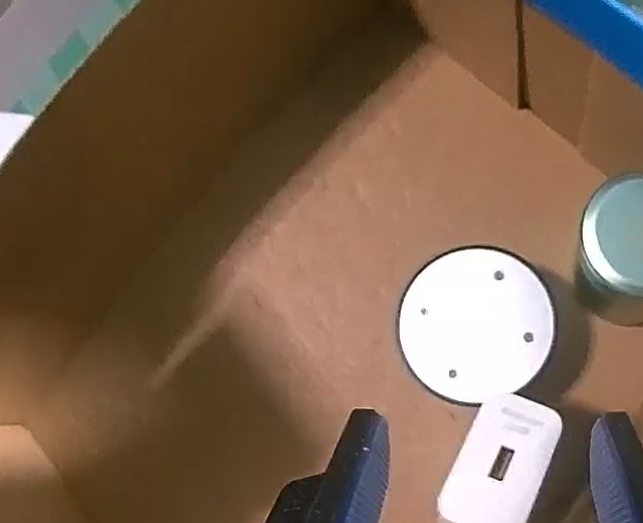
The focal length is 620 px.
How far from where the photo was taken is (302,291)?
0.28 meters

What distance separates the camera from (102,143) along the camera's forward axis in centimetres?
24.0

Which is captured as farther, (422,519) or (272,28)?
(272,28)

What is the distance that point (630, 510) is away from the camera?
0.239 ft

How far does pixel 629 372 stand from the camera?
0.22 meters

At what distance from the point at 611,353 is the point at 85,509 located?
26.8cm

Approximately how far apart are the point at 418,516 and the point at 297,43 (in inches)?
8.48

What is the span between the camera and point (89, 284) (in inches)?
11.38

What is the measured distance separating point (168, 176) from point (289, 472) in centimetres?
14.3

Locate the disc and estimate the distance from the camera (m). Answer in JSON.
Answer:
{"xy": [476, 323], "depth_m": 0.218}

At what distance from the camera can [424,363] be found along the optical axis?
8.71 inches

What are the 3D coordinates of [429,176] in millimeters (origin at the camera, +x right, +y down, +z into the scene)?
(47, -38, 269)

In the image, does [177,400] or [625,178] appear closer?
[625,178]

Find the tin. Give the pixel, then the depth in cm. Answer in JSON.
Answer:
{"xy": [642, 247], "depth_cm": 17.3}

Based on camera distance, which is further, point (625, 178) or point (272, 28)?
point (272, 28)

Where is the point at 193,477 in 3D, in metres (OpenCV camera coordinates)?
(-0.064, 0.098, 0.275)

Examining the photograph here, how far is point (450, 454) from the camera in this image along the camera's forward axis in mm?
239

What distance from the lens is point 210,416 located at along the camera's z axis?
278 mm

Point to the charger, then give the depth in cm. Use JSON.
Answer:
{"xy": [499, 479], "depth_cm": 17.9}

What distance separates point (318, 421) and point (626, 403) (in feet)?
0.42
